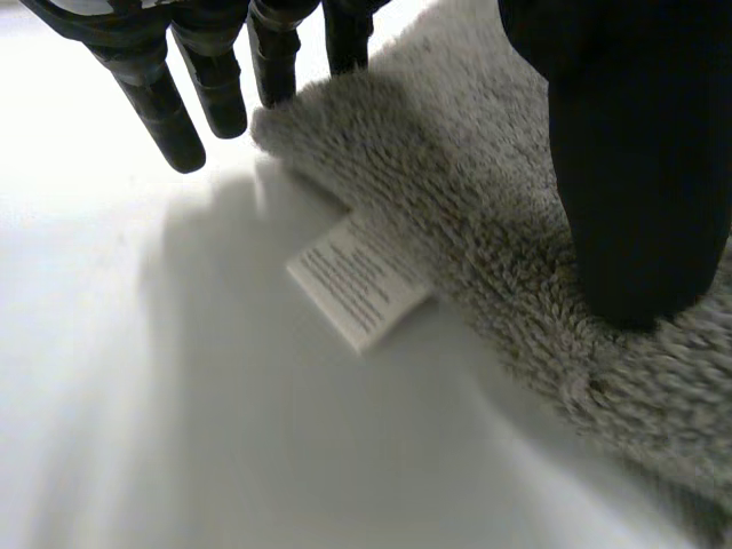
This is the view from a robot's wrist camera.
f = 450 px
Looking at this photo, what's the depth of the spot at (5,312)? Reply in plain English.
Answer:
That's 16.8 centimeters.
